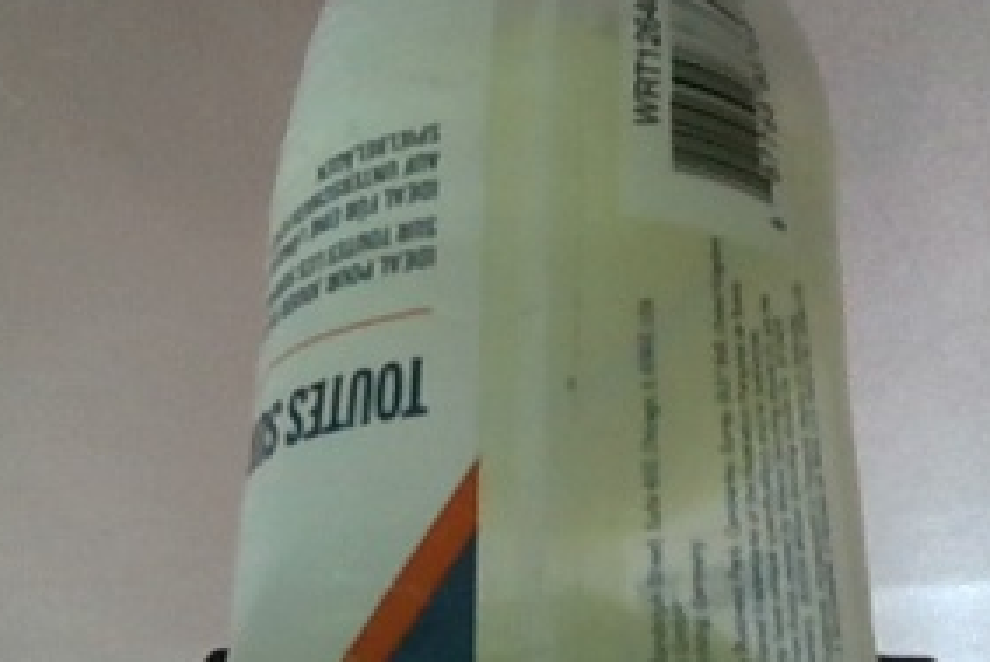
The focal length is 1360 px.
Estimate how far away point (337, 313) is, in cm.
13.1
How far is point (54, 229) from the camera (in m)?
0.27
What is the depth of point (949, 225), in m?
0.28
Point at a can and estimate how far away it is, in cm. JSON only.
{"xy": [543, 548], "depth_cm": 11.3}
